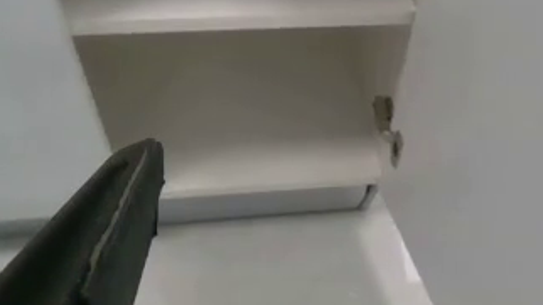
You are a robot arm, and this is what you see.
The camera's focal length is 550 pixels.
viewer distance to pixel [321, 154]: 85.1 cm.
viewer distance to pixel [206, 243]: 87.5 cm.
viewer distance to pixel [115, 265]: 9.8 cm.
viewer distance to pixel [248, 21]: 61.3 cm.
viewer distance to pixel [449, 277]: 62.9 cm.
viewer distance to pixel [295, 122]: 88.7 cm.
